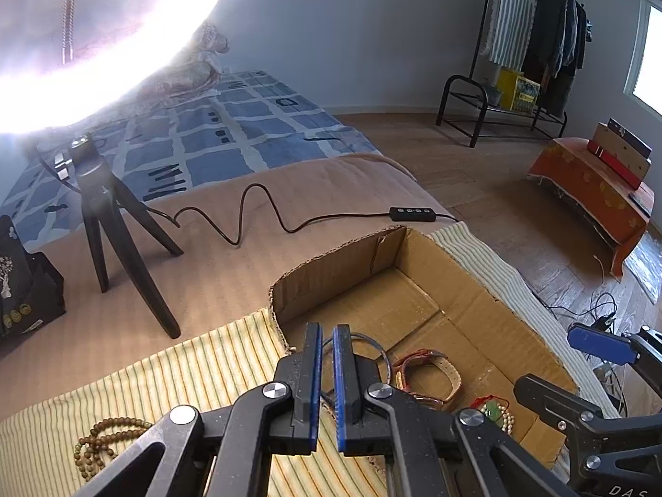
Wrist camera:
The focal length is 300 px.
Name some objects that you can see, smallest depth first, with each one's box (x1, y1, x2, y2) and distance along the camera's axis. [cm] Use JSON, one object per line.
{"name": "black tripod", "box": [69, 136, 183, 339], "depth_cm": 19.0}
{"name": "brown leather bracelet", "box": [392, 348, 461, 410], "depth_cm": 24.0}
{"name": "cardboard box", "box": [270, 227, 577, 467], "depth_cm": 31.4}
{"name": "black inline cable controller", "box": [389, 207, 438, 222], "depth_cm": 40.6}
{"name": "yellow box", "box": [496, 68, 540, 114], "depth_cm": 147.0}

